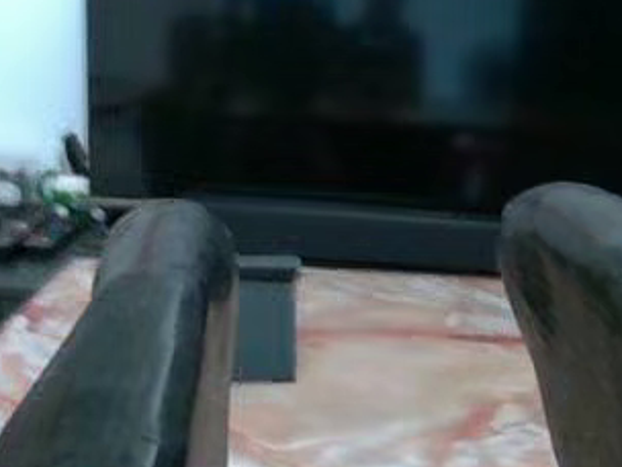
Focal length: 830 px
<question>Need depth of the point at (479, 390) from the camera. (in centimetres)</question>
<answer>56.8 cm</answer>
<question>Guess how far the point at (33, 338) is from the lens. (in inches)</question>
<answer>23.6 in</answer>
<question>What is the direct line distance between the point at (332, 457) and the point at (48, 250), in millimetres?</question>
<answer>941 mm</answer>
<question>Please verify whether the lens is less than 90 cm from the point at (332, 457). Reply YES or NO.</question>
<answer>YES</answer>
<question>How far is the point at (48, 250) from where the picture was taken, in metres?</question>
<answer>1.296 m</answer>
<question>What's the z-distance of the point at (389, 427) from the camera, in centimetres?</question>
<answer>50.8 cm</answer>
